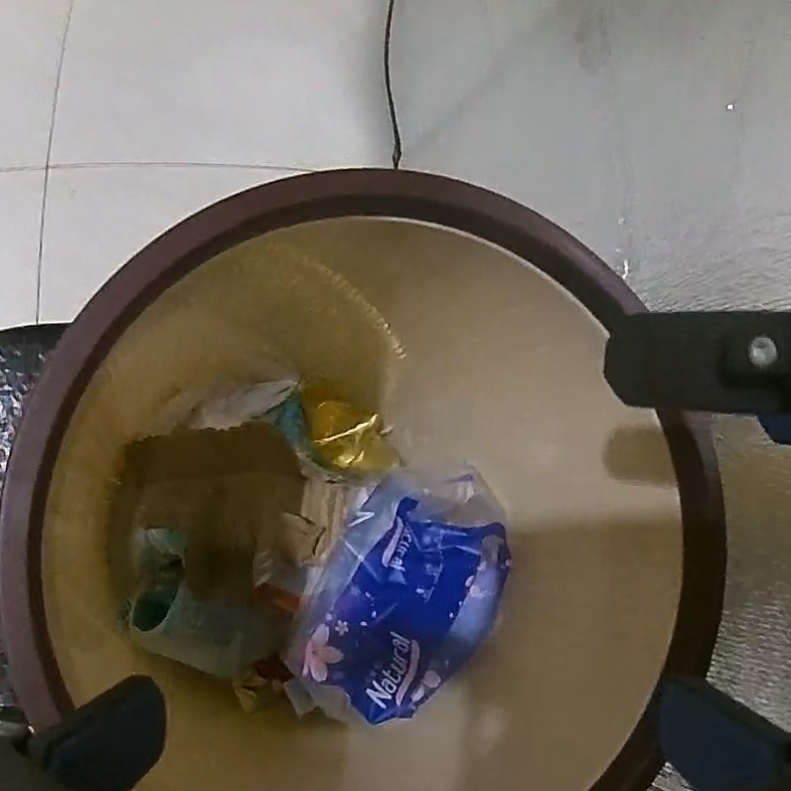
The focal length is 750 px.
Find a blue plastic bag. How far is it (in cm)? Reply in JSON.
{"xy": [401, 603], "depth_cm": 37.2}
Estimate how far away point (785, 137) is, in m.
0.286
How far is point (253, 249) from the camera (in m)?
0.223
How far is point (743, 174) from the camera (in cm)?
31.6
